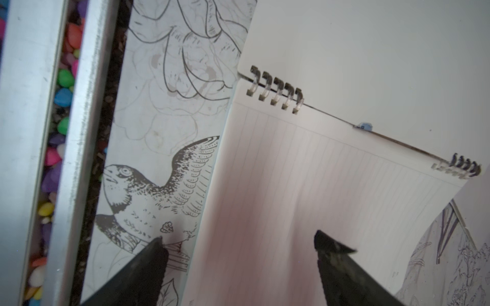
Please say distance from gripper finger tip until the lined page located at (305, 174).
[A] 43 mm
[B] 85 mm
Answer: [B]
